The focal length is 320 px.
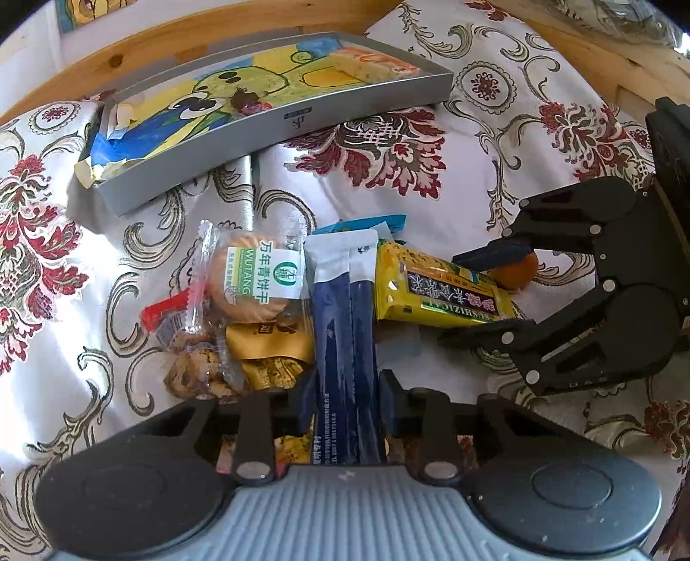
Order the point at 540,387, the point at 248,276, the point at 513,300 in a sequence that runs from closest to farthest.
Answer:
the point at 540,387
the point at 248,276
the point at 513,300

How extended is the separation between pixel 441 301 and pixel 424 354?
35 millimetres

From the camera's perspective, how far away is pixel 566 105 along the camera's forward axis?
228 millimetres

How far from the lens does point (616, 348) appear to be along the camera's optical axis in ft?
0.337

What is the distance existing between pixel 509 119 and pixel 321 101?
0.675 feet

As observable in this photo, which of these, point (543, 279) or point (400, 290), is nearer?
point (400, 290)

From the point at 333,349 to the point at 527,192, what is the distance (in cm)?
24.4

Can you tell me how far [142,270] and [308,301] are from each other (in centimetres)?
14.3

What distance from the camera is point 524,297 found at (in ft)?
0.687

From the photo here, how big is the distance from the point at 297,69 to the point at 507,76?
0.843ft

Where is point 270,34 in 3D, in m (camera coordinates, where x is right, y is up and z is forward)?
(-0.111, 0.378, 0.330)

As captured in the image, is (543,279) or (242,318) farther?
(543,279)

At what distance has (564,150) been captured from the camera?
9.24 inches

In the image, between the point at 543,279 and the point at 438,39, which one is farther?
the point at 438,39

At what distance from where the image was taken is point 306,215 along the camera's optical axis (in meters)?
0.211

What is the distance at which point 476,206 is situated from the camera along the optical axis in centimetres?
25.3

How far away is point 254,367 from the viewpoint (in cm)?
17.3

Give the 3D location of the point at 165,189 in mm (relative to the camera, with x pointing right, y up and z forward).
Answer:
(-140, 85, 207)

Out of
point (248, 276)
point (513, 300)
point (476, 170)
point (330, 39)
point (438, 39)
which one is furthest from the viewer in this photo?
point (330, 39)

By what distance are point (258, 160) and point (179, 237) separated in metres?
0.087

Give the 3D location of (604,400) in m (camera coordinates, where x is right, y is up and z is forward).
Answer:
(0.173, -0.068, 0.155)

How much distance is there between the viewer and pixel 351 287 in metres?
0.170

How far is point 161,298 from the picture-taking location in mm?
195
